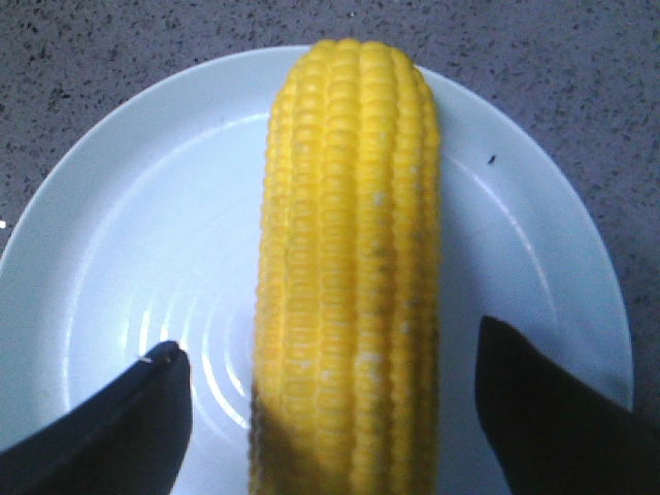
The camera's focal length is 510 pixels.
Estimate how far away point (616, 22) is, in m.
0.177
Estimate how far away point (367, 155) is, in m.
0.121
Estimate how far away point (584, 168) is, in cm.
16.6
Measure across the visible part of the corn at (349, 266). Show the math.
Physical size ≈ 4.4 cm
Edges: (260, 266), (437, 267)
Size in the image = √((437 - 260)² + (267 - 266)²) = 177 px
